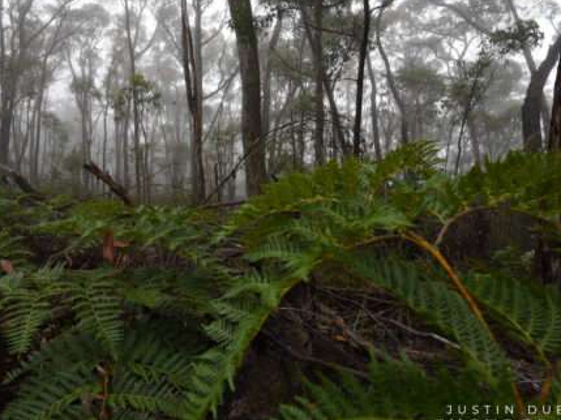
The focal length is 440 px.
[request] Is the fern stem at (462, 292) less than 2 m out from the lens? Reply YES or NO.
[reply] YES
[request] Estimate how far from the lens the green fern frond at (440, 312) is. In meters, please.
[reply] I'd say 1.05 m.
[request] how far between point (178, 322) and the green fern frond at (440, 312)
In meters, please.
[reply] About 0.85 m.
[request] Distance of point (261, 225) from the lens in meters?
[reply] 1.47 m, roughly.
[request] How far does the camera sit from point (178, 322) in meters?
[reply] 1.52 m, roughly.
